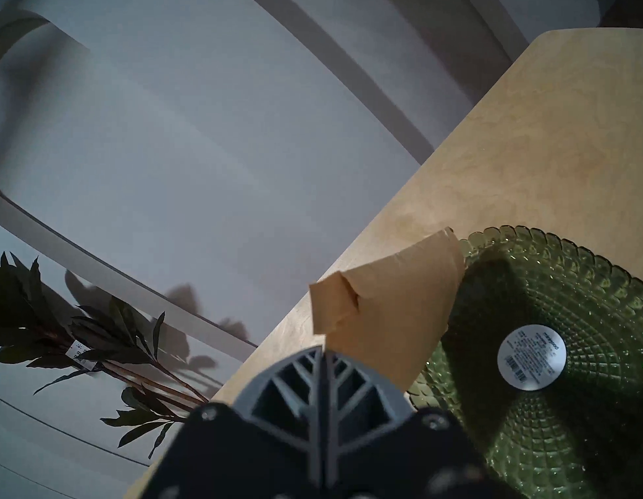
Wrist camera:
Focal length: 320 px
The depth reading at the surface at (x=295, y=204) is 1.58 m.
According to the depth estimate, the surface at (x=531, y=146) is 0.29 m from the camera.
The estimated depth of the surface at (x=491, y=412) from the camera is 0.19 m.
